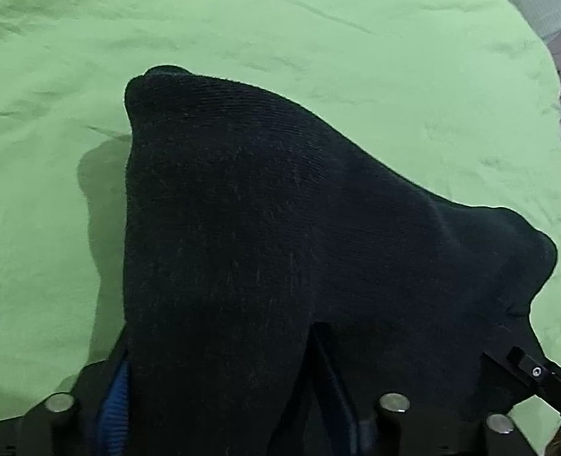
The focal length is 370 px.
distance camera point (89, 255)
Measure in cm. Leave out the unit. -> 12.6
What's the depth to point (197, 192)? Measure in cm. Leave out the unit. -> 9.6
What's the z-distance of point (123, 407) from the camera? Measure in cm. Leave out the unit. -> 8.2
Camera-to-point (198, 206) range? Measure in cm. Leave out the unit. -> 9.7
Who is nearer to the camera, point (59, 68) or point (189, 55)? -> point (59, 68)
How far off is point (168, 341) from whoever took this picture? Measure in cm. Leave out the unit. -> 9.3
